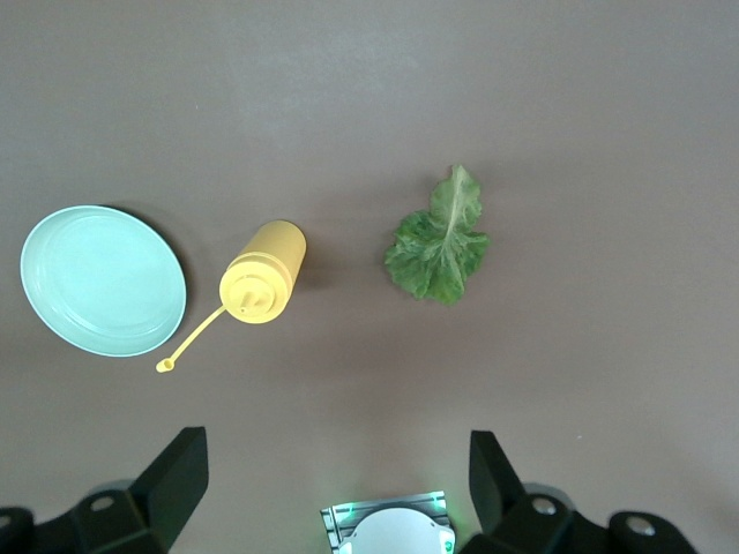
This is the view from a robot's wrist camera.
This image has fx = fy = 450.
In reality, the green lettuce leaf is 11 cm wide.
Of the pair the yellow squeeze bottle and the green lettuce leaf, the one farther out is the green lettuce leaf.
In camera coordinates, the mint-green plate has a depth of 56 cm.
